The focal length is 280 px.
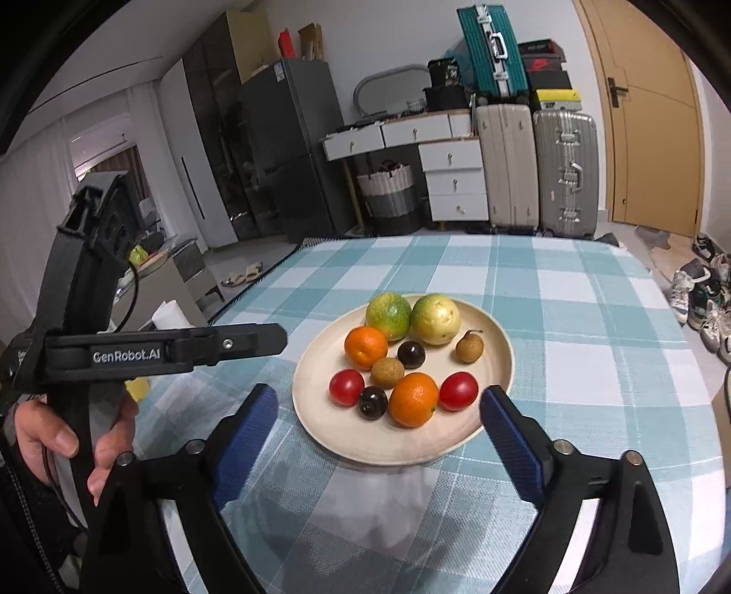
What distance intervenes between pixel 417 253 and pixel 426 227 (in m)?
1.345

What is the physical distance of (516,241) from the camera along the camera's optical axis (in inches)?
15.27

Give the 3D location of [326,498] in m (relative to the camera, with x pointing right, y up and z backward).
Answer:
(-0.036, -0.125, -0.161)

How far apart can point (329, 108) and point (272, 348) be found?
6.559 ft

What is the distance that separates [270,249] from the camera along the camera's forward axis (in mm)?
2085

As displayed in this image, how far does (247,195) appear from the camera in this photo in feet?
6.434

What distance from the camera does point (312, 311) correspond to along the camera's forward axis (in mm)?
349

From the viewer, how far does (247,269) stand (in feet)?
5.974

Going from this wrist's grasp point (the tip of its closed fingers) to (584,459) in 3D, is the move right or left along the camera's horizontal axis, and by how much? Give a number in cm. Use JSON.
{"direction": "right", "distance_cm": 5.8}

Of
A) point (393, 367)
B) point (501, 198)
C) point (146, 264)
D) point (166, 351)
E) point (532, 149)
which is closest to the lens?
point (166, 351)

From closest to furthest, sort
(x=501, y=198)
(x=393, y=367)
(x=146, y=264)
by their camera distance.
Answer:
1. (x=393, y=367)
2. (x=146, y=264)
3. (x=501, y=198)

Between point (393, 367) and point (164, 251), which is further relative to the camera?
point (164, 251)

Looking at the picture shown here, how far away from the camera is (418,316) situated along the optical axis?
0.243 metres

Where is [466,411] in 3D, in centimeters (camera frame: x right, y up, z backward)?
(6.5, -7.0, -19.2)

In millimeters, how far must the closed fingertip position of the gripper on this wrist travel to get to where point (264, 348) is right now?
71

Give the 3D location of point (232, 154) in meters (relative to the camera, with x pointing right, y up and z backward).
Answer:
(-1.161, 1.279, -1.729)

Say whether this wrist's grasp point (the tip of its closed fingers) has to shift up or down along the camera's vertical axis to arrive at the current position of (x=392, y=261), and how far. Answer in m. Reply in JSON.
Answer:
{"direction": "up", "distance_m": 0.118}

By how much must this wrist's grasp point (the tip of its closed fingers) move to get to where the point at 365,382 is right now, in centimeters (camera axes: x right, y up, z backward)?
(-1.3, -2.1, -11.0)

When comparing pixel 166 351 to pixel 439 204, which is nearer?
pixel 166 351

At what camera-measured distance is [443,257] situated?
395 millimetres

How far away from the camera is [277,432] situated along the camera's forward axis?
213mm

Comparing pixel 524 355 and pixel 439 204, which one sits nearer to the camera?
pixel 524 355

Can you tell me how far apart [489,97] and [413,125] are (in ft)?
1.465

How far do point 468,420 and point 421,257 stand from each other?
27.5 cm

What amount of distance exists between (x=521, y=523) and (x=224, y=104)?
249.4 cm

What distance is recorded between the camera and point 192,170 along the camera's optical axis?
6.116 ft

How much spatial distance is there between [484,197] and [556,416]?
4.715ft
